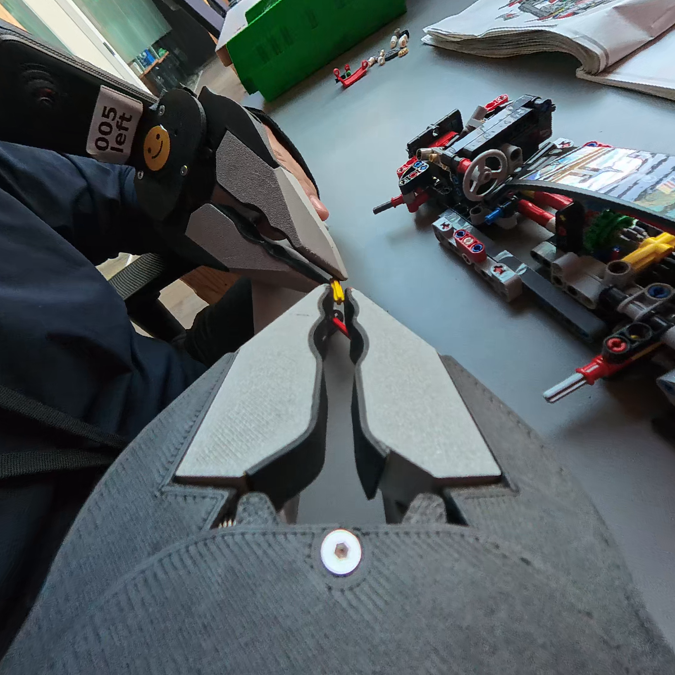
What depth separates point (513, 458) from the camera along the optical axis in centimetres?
6.9

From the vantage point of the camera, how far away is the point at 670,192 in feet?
0.331

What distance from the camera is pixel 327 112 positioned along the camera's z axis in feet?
1.404

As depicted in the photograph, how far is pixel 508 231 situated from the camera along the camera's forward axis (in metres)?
0.194

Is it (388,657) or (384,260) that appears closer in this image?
(388,657)

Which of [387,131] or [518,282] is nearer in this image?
[518,282]

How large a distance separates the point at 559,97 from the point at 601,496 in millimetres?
264

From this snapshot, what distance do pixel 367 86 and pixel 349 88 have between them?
3.5cm

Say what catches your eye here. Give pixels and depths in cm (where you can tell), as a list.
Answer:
- part-built brick car chassis (544, 227): 17.5 cm
- yellow axle (336, 290)

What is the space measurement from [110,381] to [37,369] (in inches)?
1.91

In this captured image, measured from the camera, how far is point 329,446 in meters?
0.181

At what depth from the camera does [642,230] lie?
12.9 cm

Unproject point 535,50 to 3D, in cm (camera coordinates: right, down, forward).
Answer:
(15.7, -22.9, 25.3)

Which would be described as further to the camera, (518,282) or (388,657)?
(518,282)

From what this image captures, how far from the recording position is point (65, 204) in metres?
0.303

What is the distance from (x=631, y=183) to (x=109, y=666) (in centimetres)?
17.0

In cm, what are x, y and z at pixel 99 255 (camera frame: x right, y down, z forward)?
(-25.9, -9.1, 36.1)

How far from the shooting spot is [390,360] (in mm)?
94
